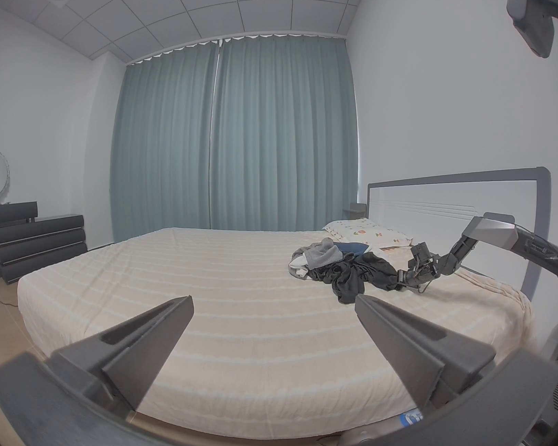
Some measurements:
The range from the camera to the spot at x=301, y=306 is 0.521 meters.
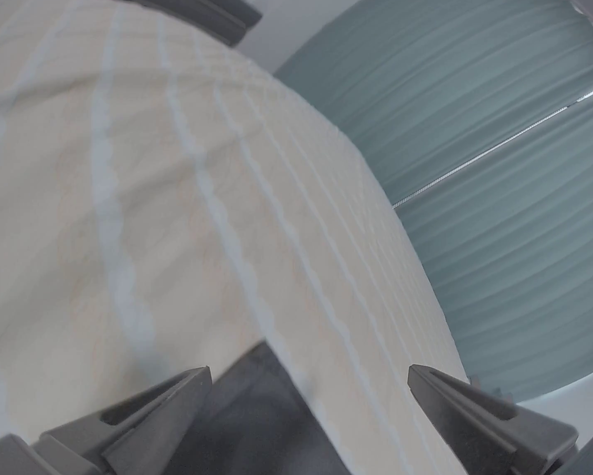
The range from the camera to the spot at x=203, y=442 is 0.068 meters.
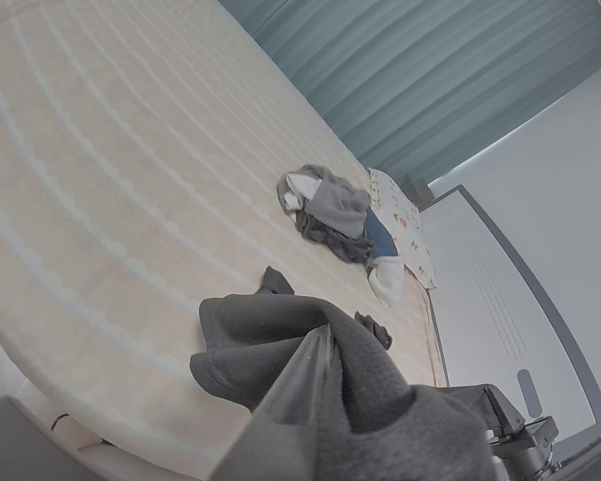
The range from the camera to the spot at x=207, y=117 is 0.475 meters.
